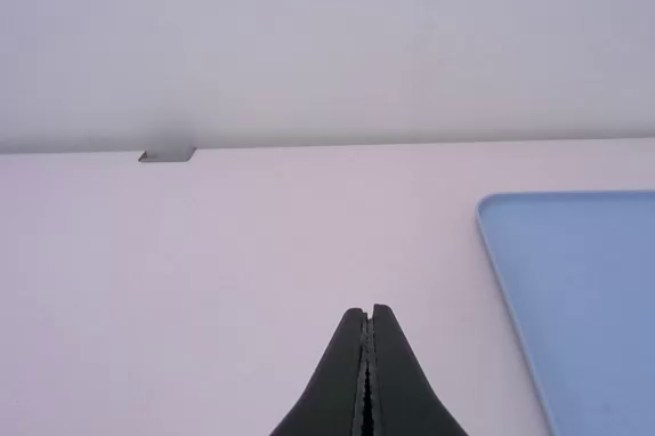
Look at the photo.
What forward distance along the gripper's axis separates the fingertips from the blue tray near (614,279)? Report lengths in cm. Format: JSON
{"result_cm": 21.7}
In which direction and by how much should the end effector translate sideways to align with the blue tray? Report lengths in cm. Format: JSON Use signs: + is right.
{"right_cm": 20.1}
